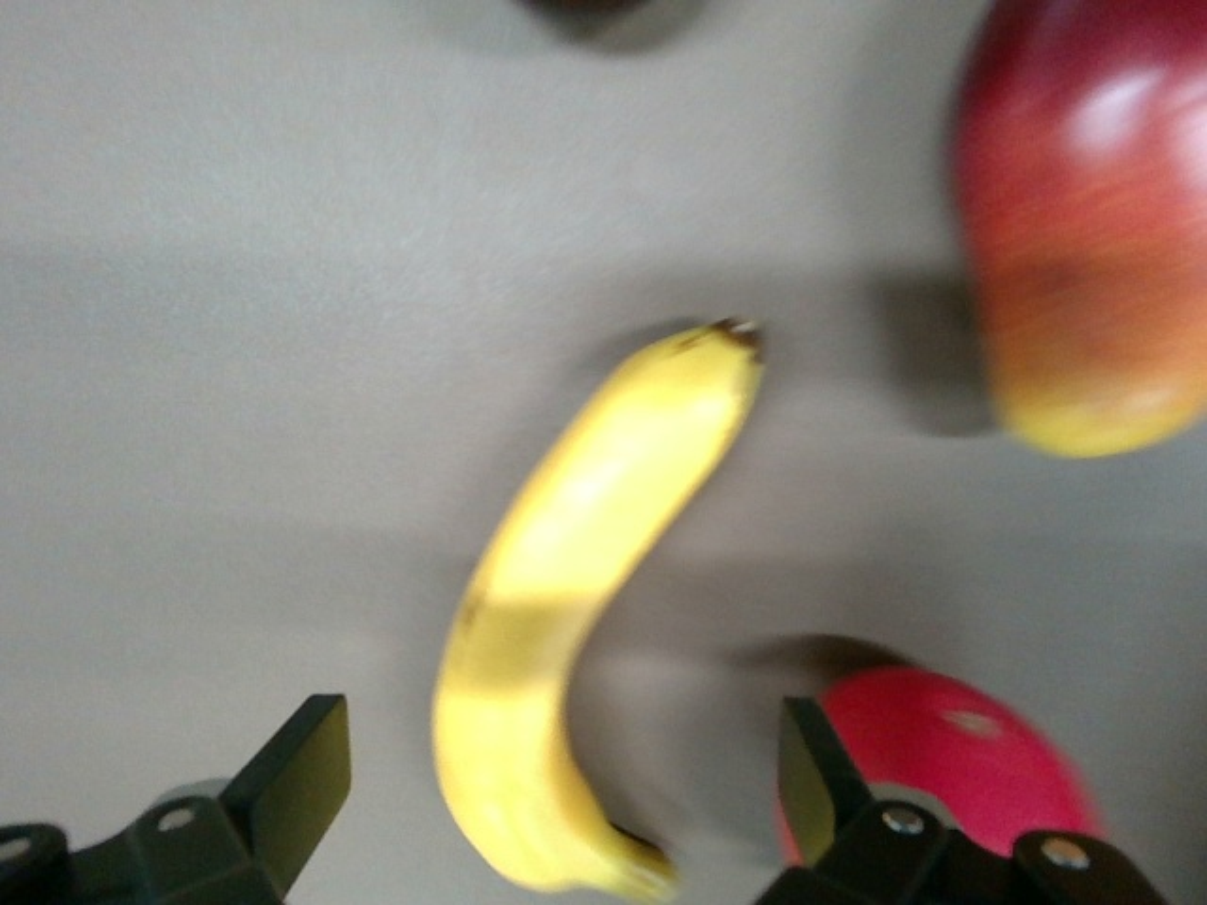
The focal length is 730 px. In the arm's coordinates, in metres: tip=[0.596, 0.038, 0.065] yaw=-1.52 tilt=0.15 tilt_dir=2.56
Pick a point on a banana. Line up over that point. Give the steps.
Banana: pixel (566, 623)
Going straight down, the gripper lands at: (585, 650)
Error right in the picture: about -0.004 m
Error up in the picture: about 0.011 m
Picture right, in the arm's axes = (cos(yaw), sin(yaw)) = (cos(-1.52), sin(-1.52)) = (0.051, -0.999)
Picture up, in the arm's axes = (-sin(yaw), cos(yaw)) = (0.999, 0.051)
Move = error right * picture right + error up * picture up = -0.004 * (0.051, -0.999) + 0.011 * (0.999, 0.051) = (0.011, 0.005) m
Goal = tip + move = (0.596, 0.038) + (0.011, 0.005) = (0.607, 0.043) m
Distance to move = sqrt(0.011^2 + 0.005^2) = 0.012 m
Already lined up (within 0.02 m)? 0.012 < 0.02, so yes
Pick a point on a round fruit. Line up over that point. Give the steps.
Round fruit: pixel (943, 755)
Going straight down, the gripper lands at: (585, 650)
Error right in the picture: about 0.091 m
Error up in the picture: about -0.014 m
Picture right, in the arm's axes = (cos(yaw), sin(yaw)) = (cos(-1.52), sin(-1.52)) = (0.051, -0.999)
Picture up, in the arm's axes = (-sin(yaw), cos(yaw)) = (0.999, 0.051)
Move = error right * picture right + error up * picture up = 0.091 * (0.051, -0.999) + (-0.014) * (0.999, 0.051) = (-0.009, -0.092) m
Goal = tip + move = (0.596, 0.038) + (-0.009, -0.092) = (0.587, -0.054) m
Distance to move = sqrt((-0.009)^2 + (-0.092)^2) = 0.092 m
Already lined up (within 0.02 m)? 0.092 >= 0.02, so no
